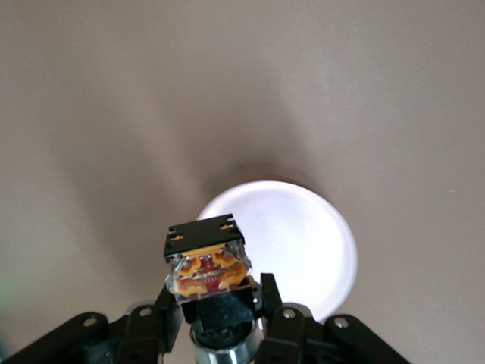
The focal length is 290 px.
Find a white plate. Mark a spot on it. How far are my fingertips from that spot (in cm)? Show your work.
Where the fingertips would meet: at (225, 290), depth ≈ 16.4 cm
White plate: at (298, 238), depth ≈ 33.1 cm
Forward = object depth − fingertip depth = 33.1 − 16.4 = 16.7 cm
Right of the fingertips ≈ 7.2 cm
Down from the fingertips ≈ 0.3 cm
Straight-line distance = √(forward² + right² + down²) = √(16.7² + 7.2² + 0.3²) = 18.2 cm
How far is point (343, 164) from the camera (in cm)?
31.2
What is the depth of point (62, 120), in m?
0.350
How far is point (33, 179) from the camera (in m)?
0.374
